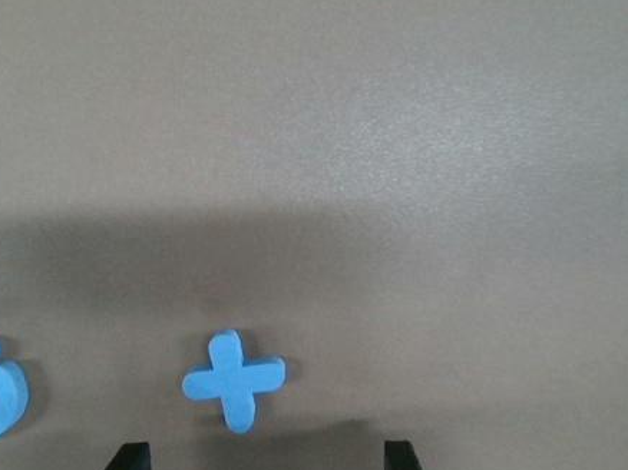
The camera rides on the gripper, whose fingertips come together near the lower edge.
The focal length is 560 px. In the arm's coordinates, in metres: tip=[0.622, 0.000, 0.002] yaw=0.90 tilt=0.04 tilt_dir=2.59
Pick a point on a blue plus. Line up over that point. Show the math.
Blue plus: at (234, 377)
Going straight down, the gripper lands at: (267, 453)
Error right in the image: about -0.008 m
Error up in the image: about 0.027 m
Image right, in the arm's axes = (cos(yaw), sin(yaw)) = (cos(0.90), sin(0.90)) = (0.622, 0.783)
Image up, in the arm's axes = (-sin(yaw), cos(yaw)) = (-0.783, 0.622)
Move = error right * image right + error up * image up = -0.008 * (0.622, 0.783) + 0.027 * (-0.783, 0.622) = (-0.026, 0.011) m
Goal = tip + move = (0.622, 0.000) + (-0.026, 0.011) = (0.596, 0.011) m
Distance to move = sqrt((-0.026)^2 + 0.011^2) = 0.028 m
Lined up before moving (within 0.02 m)? 0.028 >= 0.02, so no
